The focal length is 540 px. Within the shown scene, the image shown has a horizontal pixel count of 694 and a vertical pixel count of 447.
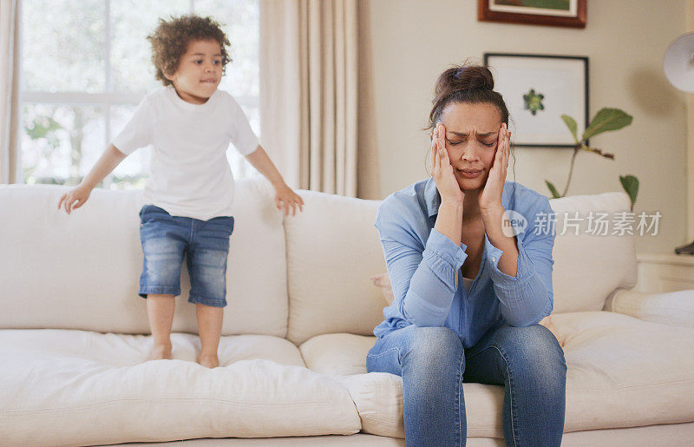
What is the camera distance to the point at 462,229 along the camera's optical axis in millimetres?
1315

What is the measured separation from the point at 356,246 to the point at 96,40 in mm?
1963

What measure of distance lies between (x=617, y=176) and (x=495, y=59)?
40.1 inches

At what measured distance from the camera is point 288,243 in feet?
5.99

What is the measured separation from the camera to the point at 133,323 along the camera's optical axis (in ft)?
5.47

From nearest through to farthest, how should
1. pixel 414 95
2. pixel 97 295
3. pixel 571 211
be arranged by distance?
1. pixel 97 295
2. pixel 571 211
3. pixel 414 95

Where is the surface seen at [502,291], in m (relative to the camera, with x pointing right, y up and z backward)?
(0.33, -0.14, -1.13)

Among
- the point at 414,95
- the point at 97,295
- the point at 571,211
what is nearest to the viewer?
the point at 97,295

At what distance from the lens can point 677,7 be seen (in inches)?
128

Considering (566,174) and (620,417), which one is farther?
(566,174)

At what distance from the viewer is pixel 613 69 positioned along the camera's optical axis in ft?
10.4

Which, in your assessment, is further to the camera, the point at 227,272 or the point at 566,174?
the point at 566,174

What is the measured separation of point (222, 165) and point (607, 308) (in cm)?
144

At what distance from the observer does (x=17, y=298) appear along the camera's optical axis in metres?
1.61

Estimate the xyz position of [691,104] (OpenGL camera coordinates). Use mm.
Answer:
(2058, 709, -3219)

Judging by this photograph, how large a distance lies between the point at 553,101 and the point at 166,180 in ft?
7.56

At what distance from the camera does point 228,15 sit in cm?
288

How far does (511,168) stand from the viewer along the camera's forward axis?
2.93 metres

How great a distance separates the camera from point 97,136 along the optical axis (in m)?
2.83

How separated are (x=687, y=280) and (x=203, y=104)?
2.38 metres

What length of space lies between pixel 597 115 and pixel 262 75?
173 centimetres

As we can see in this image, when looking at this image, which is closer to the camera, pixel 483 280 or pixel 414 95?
pixel 483 280

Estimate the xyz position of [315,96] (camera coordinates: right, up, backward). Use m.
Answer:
(-0.16, 0.64, -2.72)
